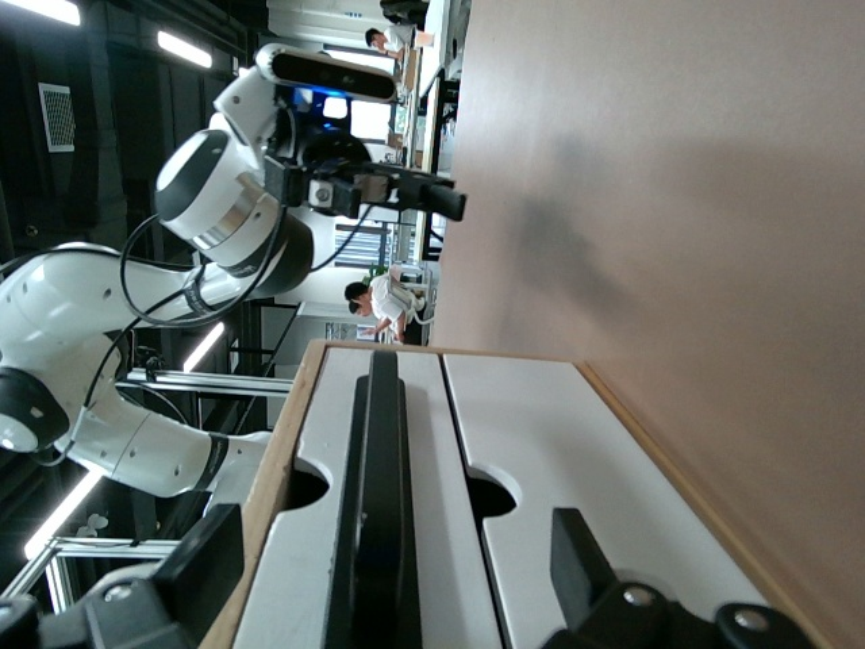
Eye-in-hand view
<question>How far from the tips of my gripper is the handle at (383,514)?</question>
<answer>About 0.010m</answer>
